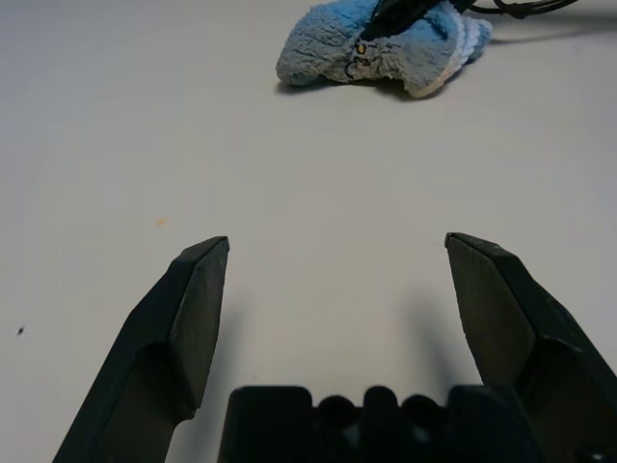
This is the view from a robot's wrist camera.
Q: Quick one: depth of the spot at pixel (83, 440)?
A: Close to 2.4 in.
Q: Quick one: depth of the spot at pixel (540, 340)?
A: Close to 3.1 in.
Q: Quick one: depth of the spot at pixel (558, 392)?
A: Close to 3.1 in.
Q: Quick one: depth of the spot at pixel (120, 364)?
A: Close to 2.8 in.
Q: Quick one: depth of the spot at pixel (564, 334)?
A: Close to 3.1 in.
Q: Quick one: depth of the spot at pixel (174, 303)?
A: Close to 3.3 in.
